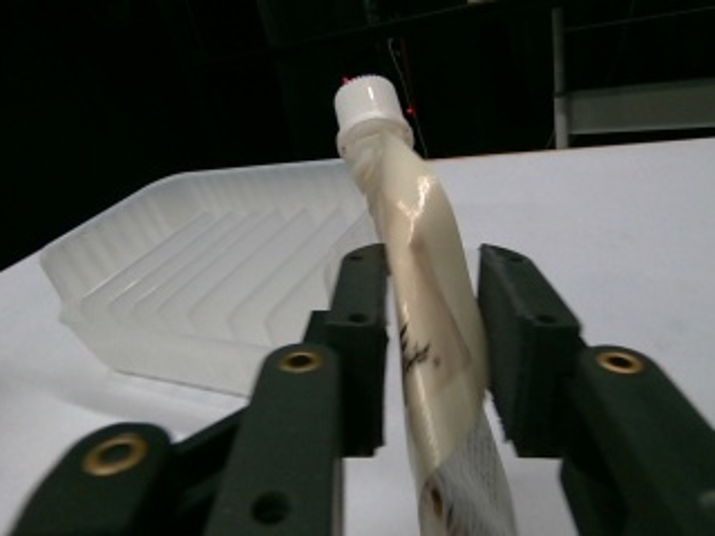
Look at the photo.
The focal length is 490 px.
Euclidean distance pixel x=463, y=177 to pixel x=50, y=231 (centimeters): 117.5
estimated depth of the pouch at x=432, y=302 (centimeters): 8.6
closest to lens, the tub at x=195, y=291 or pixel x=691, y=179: tub at x=195, y=291
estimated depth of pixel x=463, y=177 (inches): 19.0
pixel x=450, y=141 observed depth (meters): 1.993
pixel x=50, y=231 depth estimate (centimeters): 126.6
